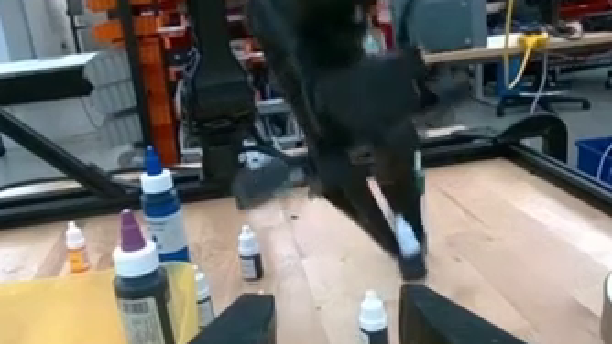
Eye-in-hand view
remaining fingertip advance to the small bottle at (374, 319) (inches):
9.7
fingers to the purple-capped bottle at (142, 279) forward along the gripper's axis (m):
0.221
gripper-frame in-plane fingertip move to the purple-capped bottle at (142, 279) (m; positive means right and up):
(-0.095, -0.110)
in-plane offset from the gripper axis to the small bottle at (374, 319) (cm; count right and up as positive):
(5.1, -15.3)
